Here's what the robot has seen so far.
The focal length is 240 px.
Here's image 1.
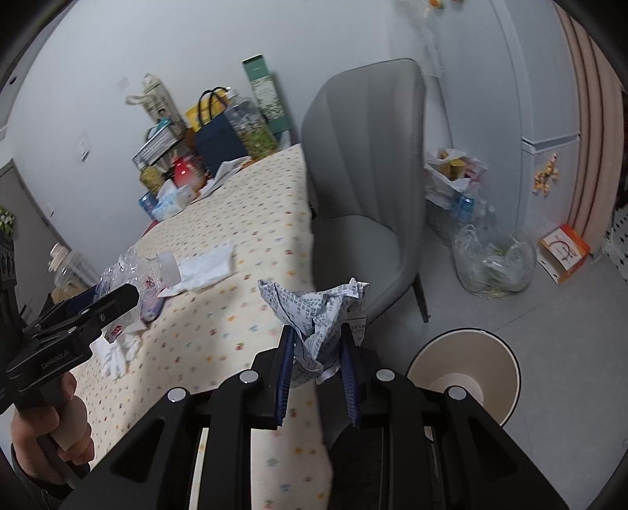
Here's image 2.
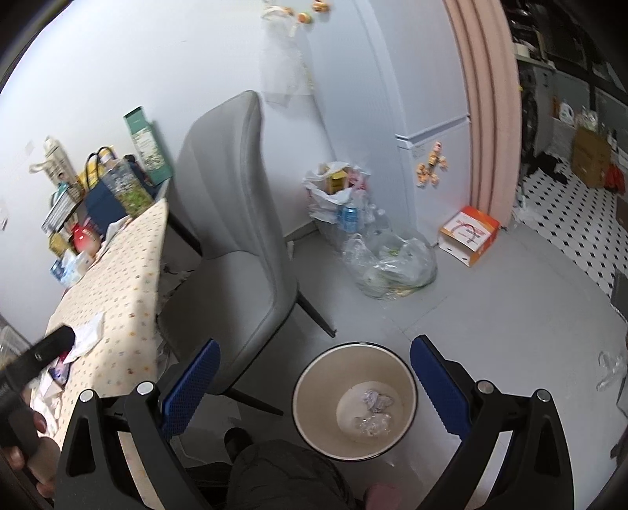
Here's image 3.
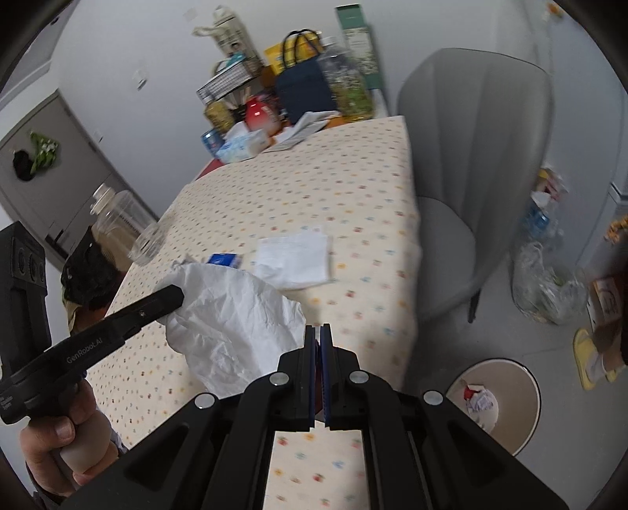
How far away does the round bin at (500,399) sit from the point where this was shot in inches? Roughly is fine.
17
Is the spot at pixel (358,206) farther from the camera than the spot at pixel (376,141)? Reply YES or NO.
NO
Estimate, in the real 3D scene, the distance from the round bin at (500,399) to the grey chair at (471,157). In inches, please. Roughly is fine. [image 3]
25
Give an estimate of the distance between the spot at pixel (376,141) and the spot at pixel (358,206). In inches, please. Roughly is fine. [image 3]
8
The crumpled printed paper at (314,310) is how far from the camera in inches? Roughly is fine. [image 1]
4
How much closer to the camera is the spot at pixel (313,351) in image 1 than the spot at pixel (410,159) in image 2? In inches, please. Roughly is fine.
23
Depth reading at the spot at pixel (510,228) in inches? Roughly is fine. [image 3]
13
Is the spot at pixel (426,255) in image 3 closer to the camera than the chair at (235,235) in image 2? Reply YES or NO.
YES
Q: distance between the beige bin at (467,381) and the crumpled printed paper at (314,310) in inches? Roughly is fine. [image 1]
25
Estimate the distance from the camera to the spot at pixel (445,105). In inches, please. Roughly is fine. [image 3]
17
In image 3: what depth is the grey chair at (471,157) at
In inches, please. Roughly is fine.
18
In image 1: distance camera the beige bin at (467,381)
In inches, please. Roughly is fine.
19
